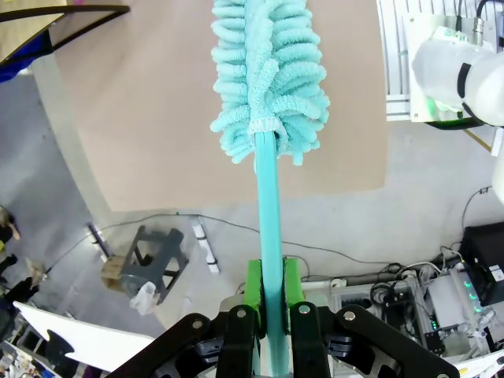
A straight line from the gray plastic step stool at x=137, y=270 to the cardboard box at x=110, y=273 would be 56.4 centimeters long.
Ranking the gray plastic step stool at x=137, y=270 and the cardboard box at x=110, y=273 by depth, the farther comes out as the cardboard box.
